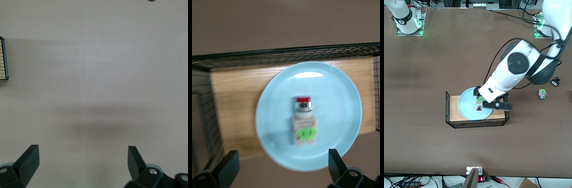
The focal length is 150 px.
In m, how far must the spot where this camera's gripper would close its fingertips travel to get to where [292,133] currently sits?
0.120

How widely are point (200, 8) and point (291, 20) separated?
205 millimetres

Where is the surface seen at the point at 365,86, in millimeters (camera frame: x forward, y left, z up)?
(323, -175, 16)

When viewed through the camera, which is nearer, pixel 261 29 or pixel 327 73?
pixel 327 73

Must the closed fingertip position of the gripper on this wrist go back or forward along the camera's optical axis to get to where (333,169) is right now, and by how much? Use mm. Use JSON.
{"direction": "back", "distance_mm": 36}

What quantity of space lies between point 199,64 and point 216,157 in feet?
0.490

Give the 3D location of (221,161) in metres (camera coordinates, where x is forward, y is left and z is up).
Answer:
(0.128, 0.053, -0.057)

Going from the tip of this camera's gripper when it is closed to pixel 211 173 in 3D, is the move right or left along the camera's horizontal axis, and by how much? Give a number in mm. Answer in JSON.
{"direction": "left", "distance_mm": 54}

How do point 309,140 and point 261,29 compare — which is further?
point 261,29

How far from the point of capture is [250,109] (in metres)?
0.281

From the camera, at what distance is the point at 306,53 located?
21.4cm

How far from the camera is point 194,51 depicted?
350mm

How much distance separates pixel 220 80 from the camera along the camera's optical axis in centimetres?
27.3

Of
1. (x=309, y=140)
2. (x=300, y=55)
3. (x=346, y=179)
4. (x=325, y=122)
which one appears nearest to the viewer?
(x=346, y=179)

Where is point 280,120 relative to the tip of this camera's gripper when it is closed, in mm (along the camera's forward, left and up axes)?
(115, 8, 15)

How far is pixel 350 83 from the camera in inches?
10.76

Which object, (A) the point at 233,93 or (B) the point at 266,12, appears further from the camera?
(B) the point at 266,12

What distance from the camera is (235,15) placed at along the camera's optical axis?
35.6 cm

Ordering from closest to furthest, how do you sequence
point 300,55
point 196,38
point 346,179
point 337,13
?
point 346,179
point 300,55
point 196,38
point 337,13

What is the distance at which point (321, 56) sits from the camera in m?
0.258

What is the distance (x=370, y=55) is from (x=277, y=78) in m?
0.236

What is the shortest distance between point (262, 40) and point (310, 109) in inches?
8.10

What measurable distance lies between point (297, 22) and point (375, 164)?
48.9 centimetres

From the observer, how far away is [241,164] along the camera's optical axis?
38.0cm

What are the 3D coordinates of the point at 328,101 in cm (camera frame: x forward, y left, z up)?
(28.5, -8.0, -1.5)

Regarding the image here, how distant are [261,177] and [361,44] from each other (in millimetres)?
394

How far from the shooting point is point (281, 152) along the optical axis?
0.900ft
